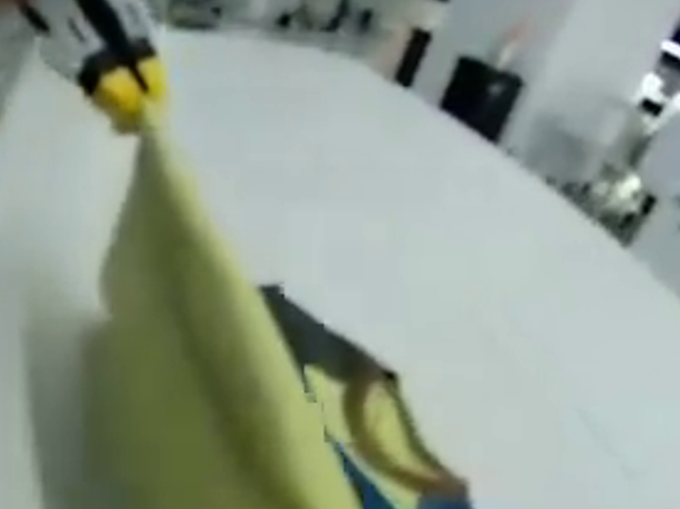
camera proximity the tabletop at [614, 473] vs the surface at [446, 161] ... The tabletop at [614, 473]
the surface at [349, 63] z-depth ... 6.2 feet
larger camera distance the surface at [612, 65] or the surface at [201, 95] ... The surface at [612, 65]
